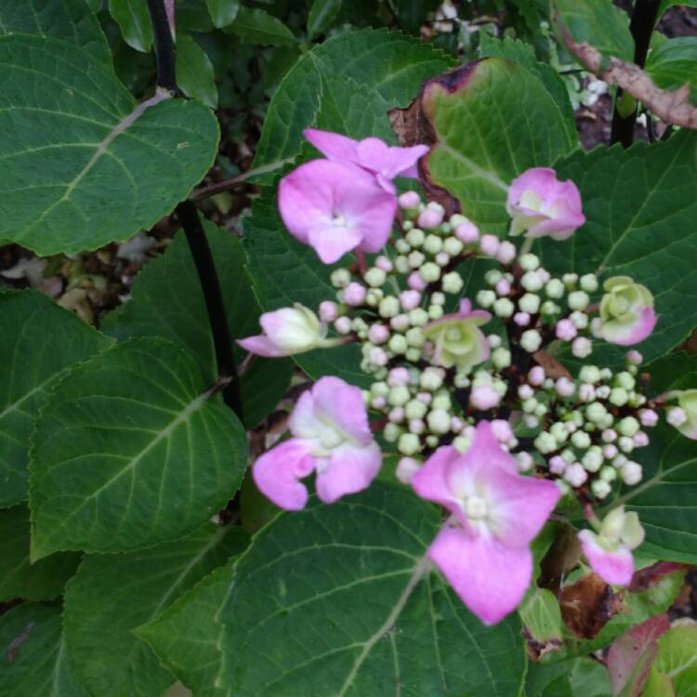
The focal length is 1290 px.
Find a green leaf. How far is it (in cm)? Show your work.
Location: (130, 452)
Endpoints: (32, 543), (208, 383)
Apparent size = √((208 - 32)² + (543 - 383)²) = 238 px
Physical size ≈ 7.4 cm
Distance = focal length × physical size / apparent size = 1290 × 7.4 / 238 = 40.1 cm
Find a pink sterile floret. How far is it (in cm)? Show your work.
Location: (486, 521)
Endpoints: (479, 423), (499, 620)
Apparent size = √((499 - 479)² + (620 - 423)²) = 198 px
Physical size ≈ 4.0 cm
Distance = focal length × physical size / apparent size = 1290 × 4.0 / 198 = 26.1 cm
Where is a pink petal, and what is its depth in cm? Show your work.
Location: (483, 572)
Endpoints: (436, 537), (520, 599)
Apparent size = √((520 - 436)² + (599 - 537)²) = 104 px
Physical size ≈ 2.1 cm
Distance = focal length × physical size / apparent size = 1290 × 2.1 / 104 = 26.0 cm
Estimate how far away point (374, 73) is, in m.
0.417
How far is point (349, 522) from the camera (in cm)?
33.8
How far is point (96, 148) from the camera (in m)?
0.354
